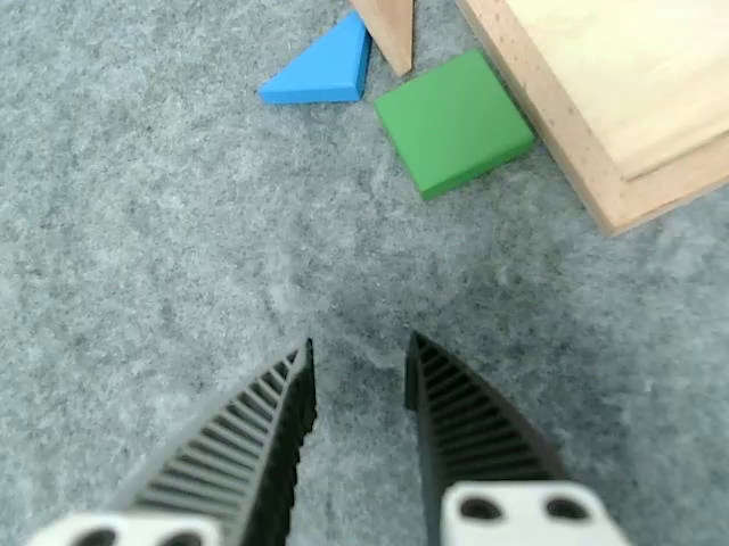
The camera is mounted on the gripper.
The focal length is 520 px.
pixel (50,353) distance from viewpoint ... 166 millimetres
depth reading for the green square at (456,120) ... 145 millimetres
measured depth of pixel (170,477) ... 85 millimetres
pixel (526,446) depth from viewpoint ... 87 millimetres
pixel (674,276) camera range ... 130 millimetres
pixel (643,462) depth ... 128 millimetres
camera-to-pixel (515,512) distance ... 70 millimetres
pixel (589,21) camera depth ... 140 millimetres
